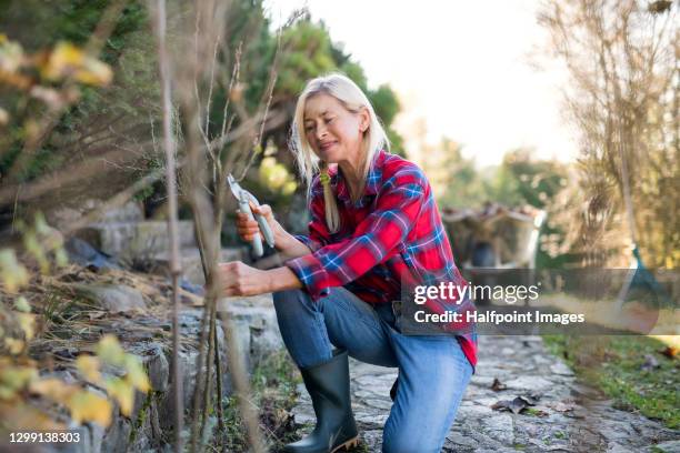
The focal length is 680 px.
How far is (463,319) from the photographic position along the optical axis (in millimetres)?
2361

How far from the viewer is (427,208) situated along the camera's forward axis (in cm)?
233

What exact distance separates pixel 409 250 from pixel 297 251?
0.41m

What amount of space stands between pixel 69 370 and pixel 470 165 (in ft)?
70.5

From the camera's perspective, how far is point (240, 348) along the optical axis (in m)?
3.10

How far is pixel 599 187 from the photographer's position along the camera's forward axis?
14.7 feet

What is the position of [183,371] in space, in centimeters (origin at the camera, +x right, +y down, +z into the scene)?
(-58, 54, 251)

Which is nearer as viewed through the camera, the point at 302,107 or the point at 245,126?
the point at 245,126

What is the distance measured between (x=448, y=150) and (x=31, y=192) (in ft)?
64.7

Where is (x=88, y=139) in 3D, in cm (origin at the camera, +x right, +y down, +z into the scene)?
(-119, -41, 320)

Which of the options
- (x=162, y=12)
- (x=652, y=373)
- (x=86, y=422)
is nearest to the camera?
(x=162, y=12)

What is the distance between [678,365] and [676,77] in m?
2.02

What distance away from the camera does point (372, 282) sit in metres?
2.51

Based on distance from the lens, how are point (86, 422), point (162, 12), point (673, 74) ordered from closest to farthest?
1. point (162, 12)
2. point (86, 422)
3. point (673, 74)

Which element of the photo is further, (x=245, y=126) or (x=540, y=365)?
(x=540, y=365)

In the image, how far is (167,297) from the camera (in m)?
3.69

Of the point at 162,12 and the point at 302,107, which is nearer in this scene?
the point at 162,12

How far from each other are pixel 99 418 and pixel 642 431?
235 cm

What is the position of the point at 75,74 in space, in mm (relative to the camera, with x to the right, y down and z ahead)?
(-467, -267, 1193)

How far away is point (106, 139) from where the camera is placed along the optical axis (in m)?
3.04

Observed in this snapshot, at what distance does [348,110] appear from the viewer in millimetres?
2387

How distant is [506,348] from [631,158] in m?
1.58

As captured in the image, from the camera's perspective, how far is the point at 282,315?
2391 mm
